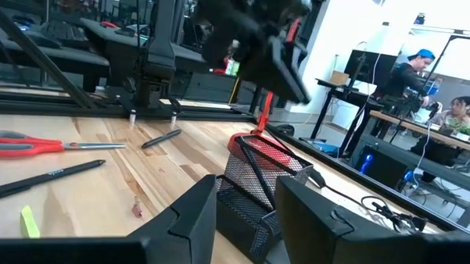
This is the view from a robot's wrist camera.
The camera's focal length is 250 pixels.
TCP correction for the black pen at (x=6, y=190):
Left 10 inches; down 4 inches.
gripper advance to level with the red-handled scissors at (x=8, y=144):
9 inches.
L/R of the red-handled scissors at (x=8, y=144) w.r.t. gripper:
Left.
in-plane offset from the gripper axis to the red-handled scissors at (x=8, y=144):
Left 12 inches; down 3 inches.
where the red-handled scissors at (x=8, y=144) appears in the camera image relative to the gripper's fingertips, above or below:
Above.
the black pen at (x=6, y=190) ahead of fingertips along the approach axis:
6 inches.
